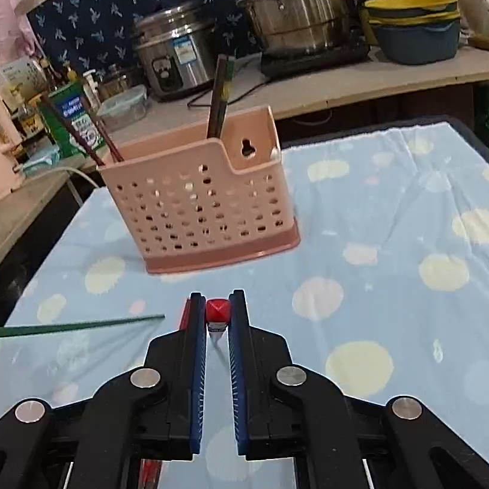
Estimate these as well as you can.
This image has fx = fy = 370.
the pink perforated plastic basket real width - 0.179 meters
the pink perforated plastic basket camera distance - 0.376 meters
less depth (the navy patterned cloth at (83, 27) vs the light blue spotted cloth at (423, 285)) - the light blue spotted cloth
3D dist the pink perforated plastic basket at (200, 203) to the light blue spotted cloth at (423, 285) - 0.230 meters
